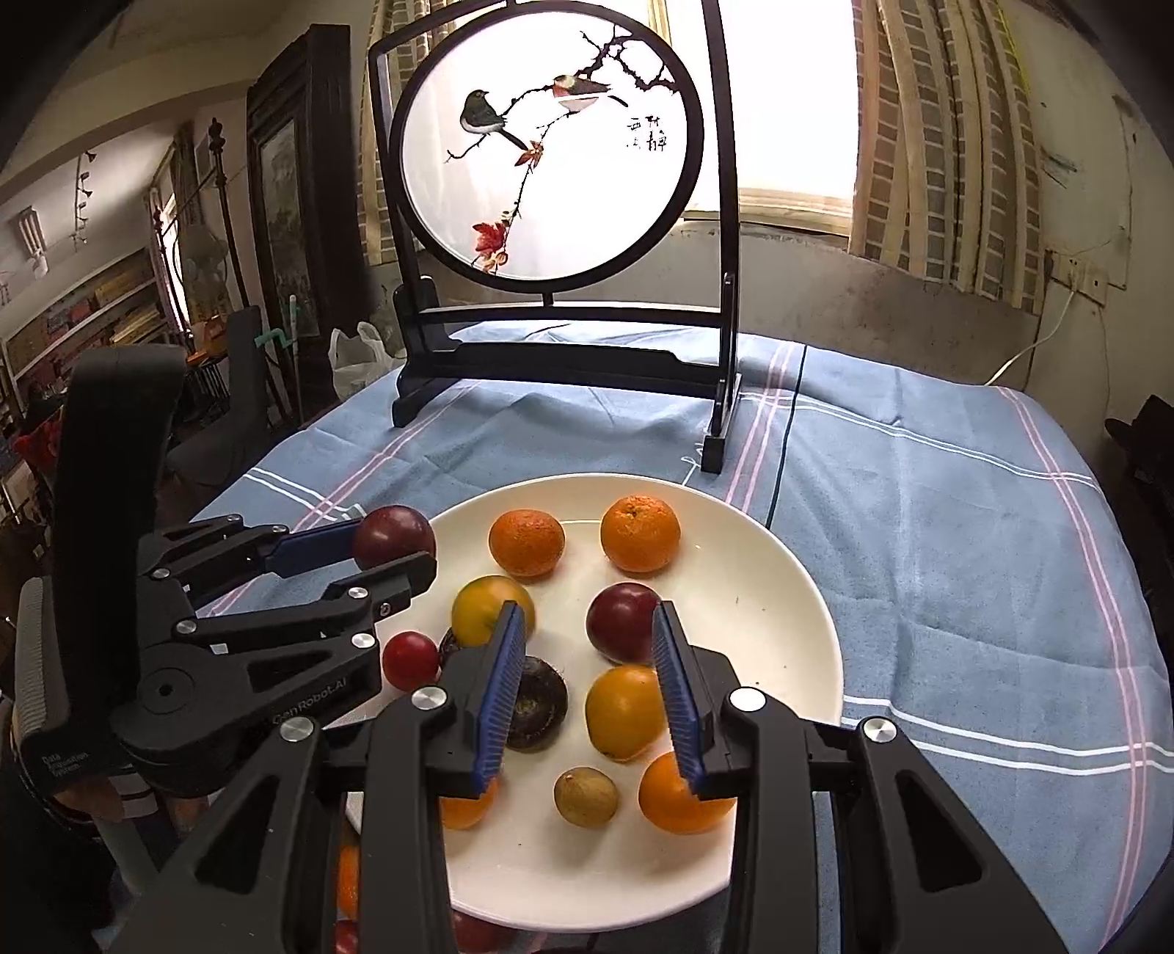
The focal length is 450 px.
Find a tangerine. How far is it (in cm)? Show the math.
Location: (642, 528)
Edge pixels: (600, 533), (680, 533)
Size in pixels = 680 − 600 = 80 px
Actual size ≈ 4.5 cm
Distance = focal length × actual size ÷ size in pixels = 450 × 4.5 ÷ 80 = 25.3 cm
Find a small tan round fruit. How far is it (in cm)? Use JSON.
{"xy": [585, 793], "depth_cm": 14.7}
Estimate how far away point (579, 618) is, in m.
0.24
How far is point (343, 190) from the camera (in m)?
1.08
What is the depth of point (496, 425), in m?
0.42
